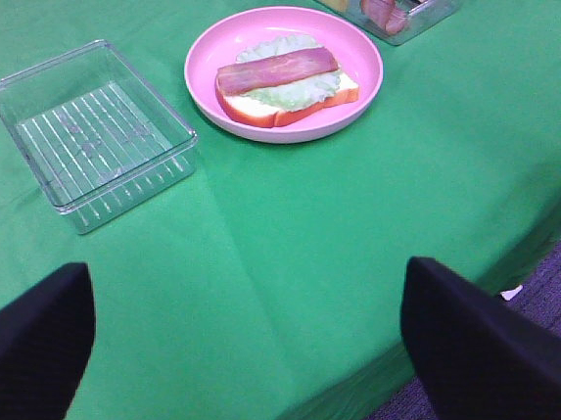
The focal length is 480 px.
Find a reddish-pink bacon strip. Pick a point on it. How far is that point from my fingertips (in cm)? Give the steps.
Where the fingertips would meet: pixel (245, 293), depth ~ 12.1 cm
Reddish-pink bacon strip: pixel (274, 70), depth ~ 51.1 cm
Forward = object depth - fingertip depth = 51.1 - 12.1 = 39.0 cm
Right of the fingertips ~ 3.1 cm
Down from the fingertips ~ -13.3 cm
Distance = sqrt(forward**2 + right**2 + down**2) = sqrt(39.0**2 + 3.1**2 + (-13.3)**2) = 41.3 cm
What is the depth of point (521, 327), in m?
0.09
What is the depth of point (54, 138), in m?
0.50
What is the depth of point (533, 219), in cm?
42.2
